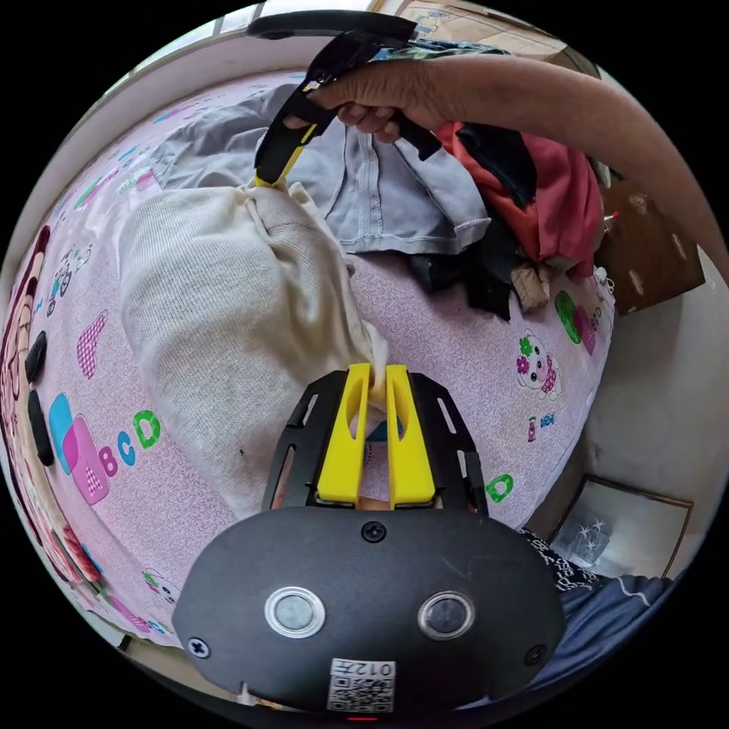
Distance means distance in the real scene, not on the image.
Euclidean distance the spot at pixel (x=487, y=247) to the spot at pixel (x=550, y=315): 23 centimetres
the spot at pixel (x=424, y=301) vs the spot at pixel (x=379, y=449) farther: the spot at pixel (x=424, y=301)
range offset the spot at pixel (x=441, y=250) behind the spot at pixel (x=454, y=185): 6 centimetres
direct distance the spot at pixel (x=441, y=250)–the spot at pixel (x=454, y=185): 9 centimetres
